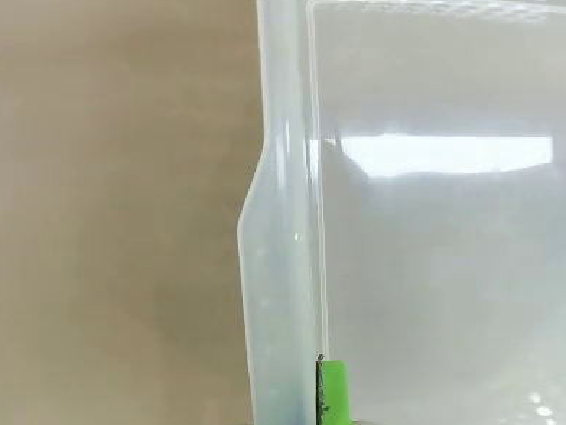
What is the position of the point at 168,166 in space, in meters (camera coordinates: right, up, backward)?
(-0.043, 0.017, -0.194)

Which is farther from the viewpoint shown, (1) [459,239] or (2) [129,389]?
(2) [129,389]

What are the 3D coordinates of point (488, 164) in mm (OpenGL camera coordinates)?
(75, 18, -181)

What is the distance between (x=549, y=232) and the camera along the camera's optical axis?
0.614ft

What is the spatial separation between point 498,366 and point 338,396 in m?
0.111

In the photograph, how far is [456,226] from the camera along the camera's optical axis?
18.6 cm

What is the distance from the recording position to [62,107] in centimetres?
18.7

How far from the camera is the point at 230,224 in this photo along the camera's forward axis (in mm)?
200

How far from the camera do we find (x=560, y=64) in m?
0.173

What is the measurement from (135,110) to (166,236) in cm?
5.0

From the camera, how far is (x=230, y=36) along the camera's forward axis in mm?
185

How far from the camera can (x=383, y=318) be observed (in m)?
0.194

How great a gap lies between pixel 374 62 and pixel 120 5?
3.77 inches

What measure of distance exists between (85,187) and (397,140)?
119 millimetres

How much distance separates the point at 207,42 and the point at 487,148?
0.359 ft

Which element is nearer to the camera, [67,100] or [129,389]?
[67,100]

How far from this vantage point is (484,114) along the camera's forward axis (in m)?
0.177

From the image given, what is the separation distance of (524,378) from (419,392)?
0.048 meters

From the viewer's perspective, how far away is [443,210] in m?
0.185

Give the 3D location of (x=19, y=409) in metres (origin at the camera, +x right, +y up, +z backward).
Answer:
(-0.127, -0.093, -0.216)
